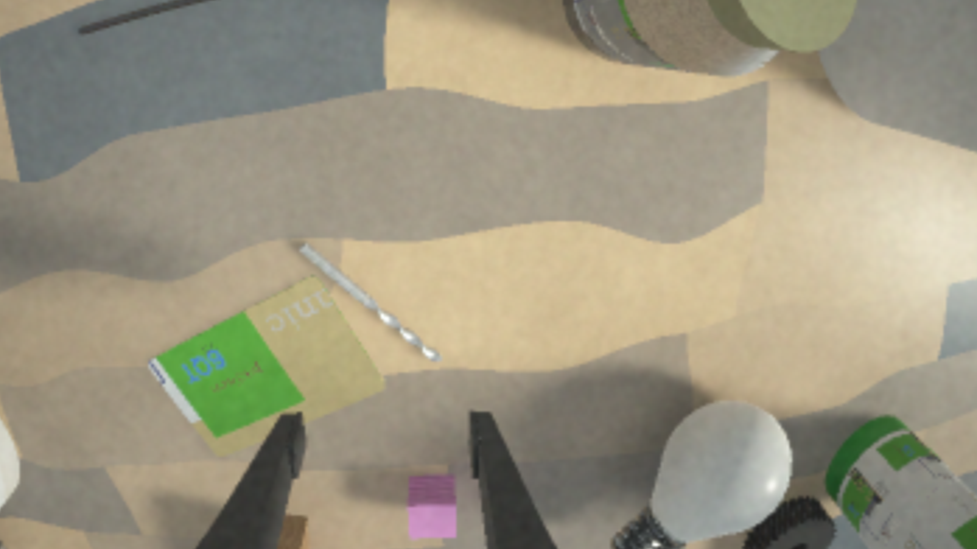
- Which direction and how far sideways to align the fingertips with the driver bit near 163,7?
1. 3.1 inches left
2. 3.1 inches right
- 1.
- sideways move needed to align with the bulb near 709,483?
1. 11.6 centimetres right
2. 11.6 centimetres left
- 1.
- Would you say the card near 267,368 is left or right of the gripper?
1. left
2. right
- 1.
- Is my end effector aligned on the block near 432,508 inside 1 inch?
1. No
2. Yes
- 1.
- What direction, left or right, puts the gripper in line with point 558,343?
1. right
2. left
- 1.
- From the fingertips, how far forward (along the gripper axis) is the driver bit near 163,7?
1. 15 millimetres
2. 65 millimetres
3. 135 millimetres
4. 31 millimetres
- 2.
